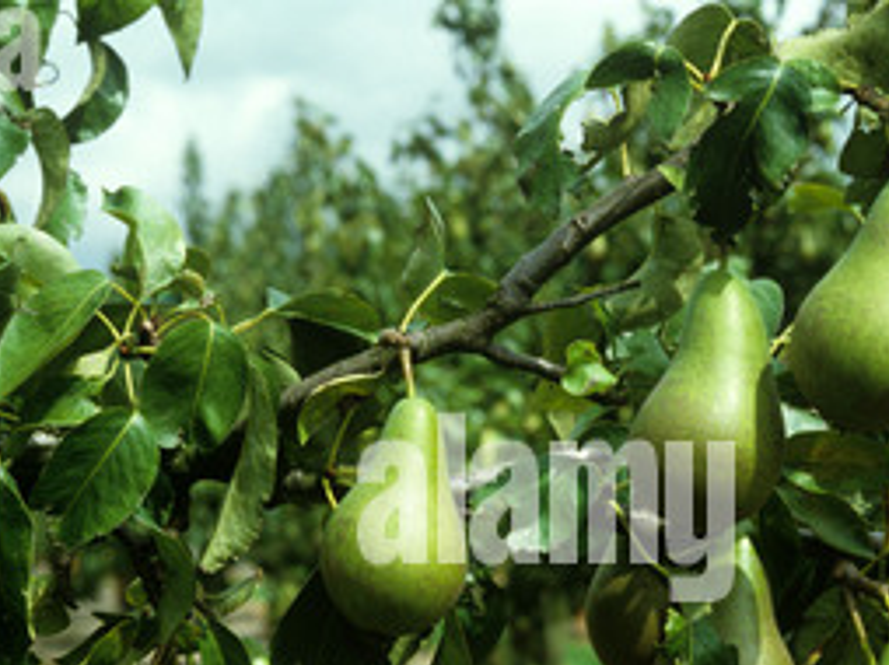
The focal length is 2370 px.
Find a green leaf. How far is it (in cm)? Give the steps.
Pixel: (250, 477)
Edge pixels: (218, 572), (271, 372)
Size in the image = sqrt((271 - 218)**2 + (572 - 372)**2) = 207 px
True size ~ 7.8 cm
Distance = focal length * true size / size in the image = 2370 * 7.8 / 207 = 89.3 cm
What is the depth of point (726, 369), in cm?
81.4
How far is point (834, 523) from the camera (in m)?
0.876
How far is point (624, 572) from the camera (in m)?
0.880
